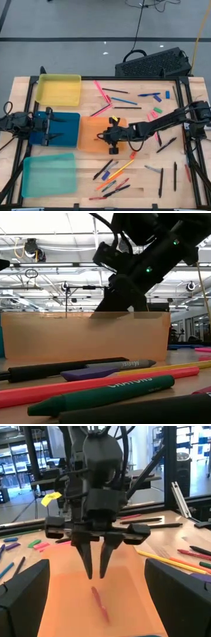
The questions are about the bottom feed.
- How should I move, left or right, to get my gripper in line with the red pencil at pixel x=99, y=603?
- Looks like right.
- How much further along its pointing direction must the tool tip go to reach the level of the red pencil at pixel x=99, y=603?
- About 17.6 cm.
